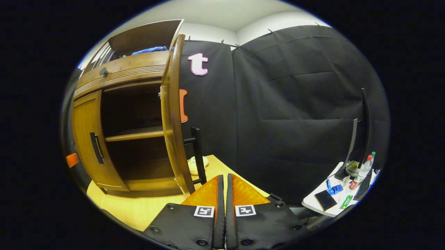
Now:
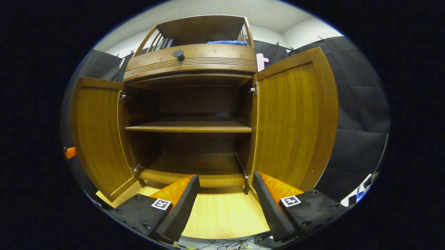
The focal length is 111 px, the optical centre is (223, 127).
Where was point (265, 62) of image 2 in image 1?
[203, 62]
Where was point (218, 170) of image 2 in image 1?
[155, 174]
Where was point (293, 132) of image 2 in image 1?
[169, 134]
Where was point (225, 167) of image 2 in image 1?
[162, 170]
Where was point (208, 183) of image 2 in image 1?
[146, 187]
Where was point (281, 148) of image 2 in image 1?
[171, 150]
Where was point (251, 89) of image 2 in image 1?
[159, 94]
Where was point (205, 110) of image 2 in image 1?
[138, 117]
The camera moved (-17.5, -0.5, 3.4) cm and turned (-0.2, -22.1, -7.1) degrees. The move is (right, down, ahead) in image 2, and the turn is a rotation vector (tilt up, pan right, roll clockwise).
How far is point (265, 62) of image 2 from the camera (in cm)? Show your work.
In image 1: (203, 62)
Lens distortion: too large to triangulate
Depth by eye ≈ 91.0 cm
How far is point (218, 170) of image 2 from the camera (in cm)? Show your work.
In image 1: (155, 174)
Lens distortion: too large to triangulate
Depth by eye ≈ 56.8 cm
